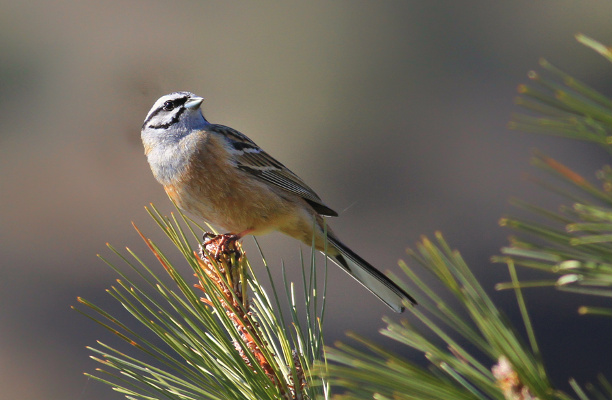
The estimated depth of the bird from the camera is 366 millimetres.
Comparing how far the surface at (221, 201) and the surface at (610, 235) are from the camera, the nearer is the surface at (610, 235).
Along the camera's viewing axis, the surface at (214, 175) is 359 millimetres out.
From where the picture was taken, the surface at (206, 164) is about 362 millimetres away.
